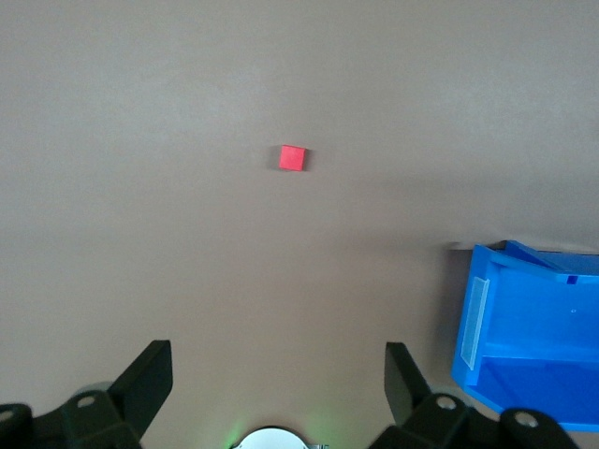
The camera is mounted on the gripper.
Which is closer to where the photo was taken from, the spot at pixel (335, 118) or the spot at pixel (416, 422)?
spot at pixel (416, 422)
If I'm looking through this camera, how far away is the spot at pixel (178, 241)? Answer in centimetres. Number only.
61.3
Which has the lower depth value, the spot at pixel (347, 109) or the spot at pixel (19, 357)?
spot at pixel (347, 109)
What's the z-distance of the spot at pixel (187, 324) from the camera? Answer in centimetres. Number only.
64.8
